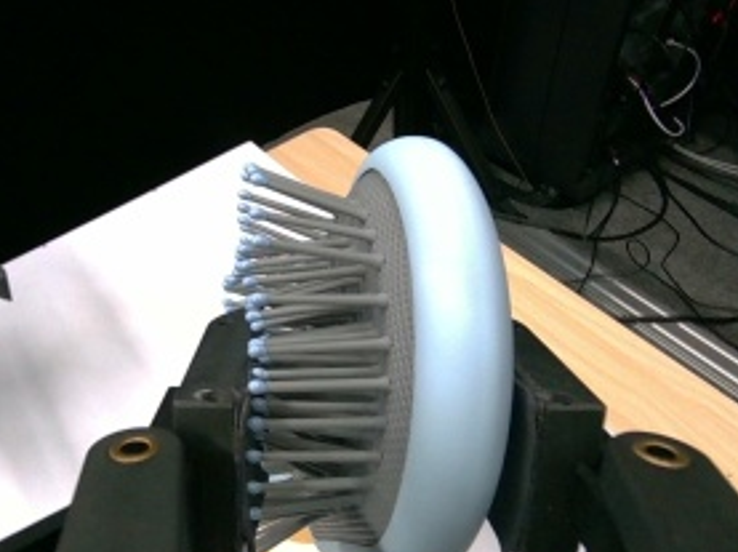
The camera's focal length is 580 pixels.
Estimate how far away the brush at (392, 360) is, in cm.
7.9
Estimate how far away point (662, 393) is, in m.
0.422
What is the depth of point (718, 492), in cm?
6.1
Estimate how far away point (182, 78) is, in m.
1.070
